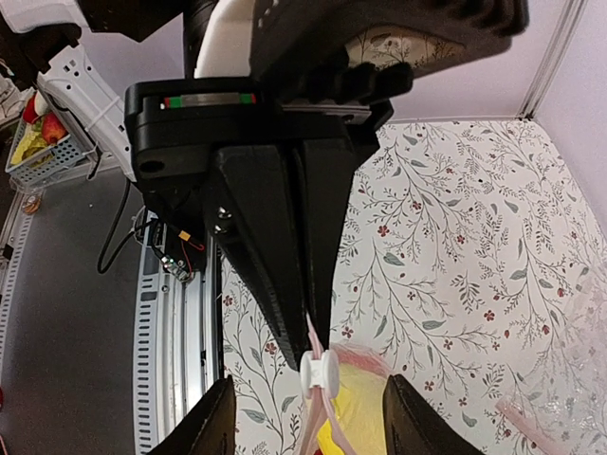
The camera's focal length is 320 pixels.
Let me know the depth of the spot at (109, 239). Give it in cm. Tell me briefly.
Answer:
50.8 centimeters, roughly.
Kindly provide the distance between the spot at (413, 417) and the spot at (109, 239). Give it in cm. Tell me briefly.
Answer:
Roughly 58.1 centimeters.
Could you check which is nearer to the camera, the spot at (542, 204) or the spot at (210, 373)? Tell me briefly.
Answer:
Pretty sure it's the spot at (210, 373).
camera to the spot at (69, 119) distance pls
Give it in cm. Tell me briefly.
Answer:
51.7 centimeters or so.
